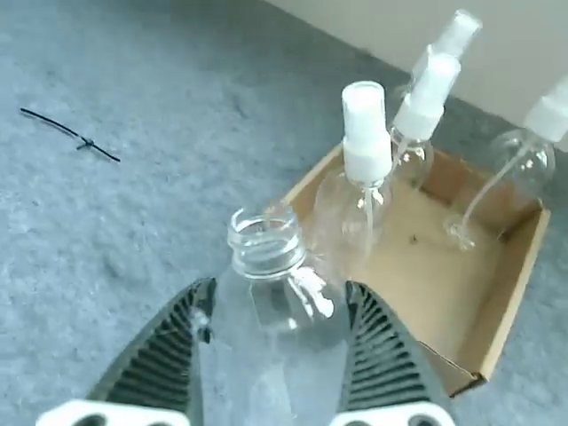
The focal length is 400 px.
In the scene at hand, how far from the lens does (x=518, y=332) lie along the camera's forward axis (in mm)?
272

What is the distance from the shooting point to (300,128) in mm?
378

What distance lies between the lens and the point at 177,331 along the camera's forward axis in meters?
0.099

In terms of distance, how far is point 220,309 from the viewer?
0.112 m

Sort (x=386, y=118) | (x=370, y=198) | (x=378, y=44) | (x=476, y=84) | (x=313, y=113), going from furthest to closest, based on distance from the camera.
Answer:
(x=378, y=44) → (x=476, y=84) → (x=313, y=113) → (x=386, y=118) → (x=370, y=198)

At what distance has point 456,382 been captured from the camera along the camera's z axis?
22.0 cm

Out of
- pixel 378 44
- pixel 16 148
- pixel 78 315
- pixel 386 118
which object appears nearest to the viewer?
pixel 78 315

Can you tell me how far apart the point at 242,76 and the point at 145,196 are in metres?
0.181

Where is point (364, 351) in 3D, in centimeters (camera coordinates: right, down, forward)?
(1.7, 3.2, 9.5)

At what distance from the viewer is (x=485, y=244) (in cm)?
31.4

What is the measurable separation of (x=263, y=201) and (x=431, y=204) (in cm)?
14.1

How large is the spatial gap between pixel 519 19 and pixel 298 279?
385 mm

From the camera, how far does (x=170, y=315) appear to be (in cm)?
10.3

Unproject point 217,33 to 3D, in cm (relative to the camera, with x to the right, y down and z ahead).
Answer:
(-8.8, -20.8, 46.2)

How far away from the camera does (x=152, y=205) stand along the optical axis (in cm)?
30.0

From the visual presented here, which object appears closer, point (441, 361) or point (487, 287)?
point (441, 361)

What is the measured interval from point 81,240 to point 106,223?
0.020 meters

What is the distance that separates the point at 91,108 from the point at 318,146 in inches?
8.08

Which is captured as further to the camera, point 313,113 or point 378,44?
point 378,44

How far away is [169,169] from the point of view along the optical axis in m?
0.326

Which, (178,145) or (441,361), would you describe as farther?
(178,145)

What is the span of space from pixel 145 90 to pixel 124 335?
24.3cm

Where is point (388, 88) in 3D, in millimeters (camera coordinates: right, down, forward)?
(103, -137, 438)
